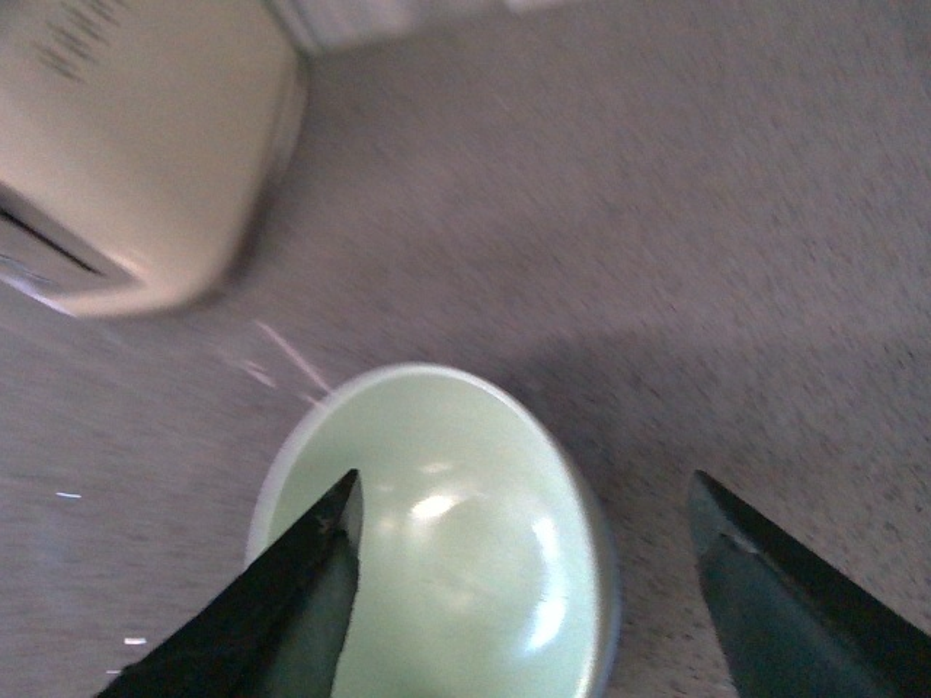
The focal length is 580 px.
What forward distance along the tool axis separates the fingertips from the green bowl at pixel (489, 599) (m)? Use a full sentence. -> Along where the gripper points, the separation between its tips and the green bowl at pixel (489, 599) is 0.09 metres.
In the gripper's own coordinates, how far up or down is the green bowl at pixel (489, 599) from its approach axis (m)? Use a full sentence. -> To bring the jaws onto the green bowl at pixel (489, 599) vertically in the wrist view, the gripper should travel 0.15 metres down.
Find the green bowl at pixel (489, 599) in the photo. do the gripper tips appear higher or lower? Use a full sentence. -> The gripper tips are higher in the photo.
